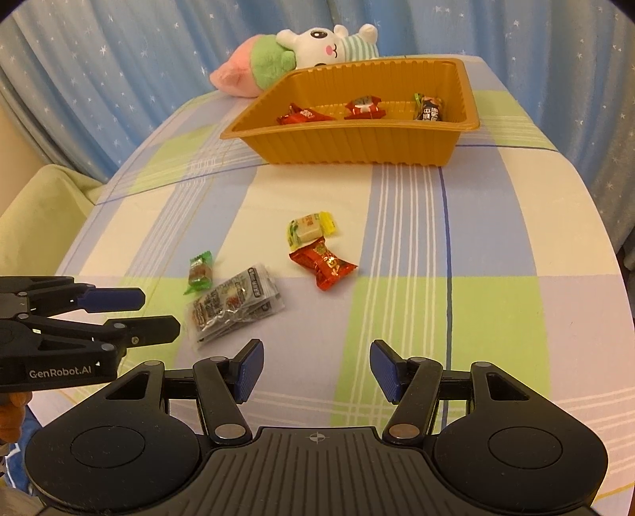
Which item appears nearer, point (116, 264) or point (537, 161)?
point (537, 161)

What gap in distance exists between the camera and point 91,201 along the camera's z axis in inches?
42.41

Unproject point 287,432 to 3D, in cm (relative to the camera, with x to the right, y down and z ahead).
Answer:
(-0.6, 3.4, 5.7)

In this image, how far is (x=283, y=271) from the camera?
25.9cm

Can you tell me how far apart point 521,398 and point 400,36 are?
80.8 centimetres

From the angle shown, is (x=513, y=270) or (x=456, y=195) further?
(x=456, y=195)

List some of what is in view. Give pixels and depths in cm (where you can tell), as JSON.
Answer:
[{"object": "red candy", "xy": [322, 263], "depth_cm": 23.2}, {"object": "green-wrapped candy", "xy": [199, 272], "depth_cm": 26.9}, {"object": "orange tray", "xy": [357, 143], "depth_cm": 27.7}, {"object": "clear silver packet", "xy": [234, 304]}, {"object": "yellow-green candy", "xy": [310, 231], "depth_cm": 26.2}]

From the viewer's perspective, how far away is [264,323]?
0.770 ft

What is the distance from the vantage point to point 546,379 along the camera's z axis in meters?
0.146

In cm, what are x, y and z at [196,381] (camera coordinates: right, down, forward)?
(-3.5, 3.1, 7.8)

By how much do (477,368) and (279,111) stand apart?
0.406 meters

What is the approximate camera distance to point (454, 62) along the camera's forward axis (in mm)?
291

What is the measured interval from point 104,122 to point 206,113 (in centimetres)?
73.4

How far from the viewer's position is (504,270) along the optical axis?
0.200 metres

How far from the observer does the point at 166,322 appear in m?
0.178

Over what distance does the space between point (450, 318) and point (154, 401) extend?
0.189 meters

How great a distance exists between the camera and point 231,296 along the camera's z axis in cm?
23.2

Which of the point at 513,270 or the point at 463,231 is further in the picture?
the point at 463,231
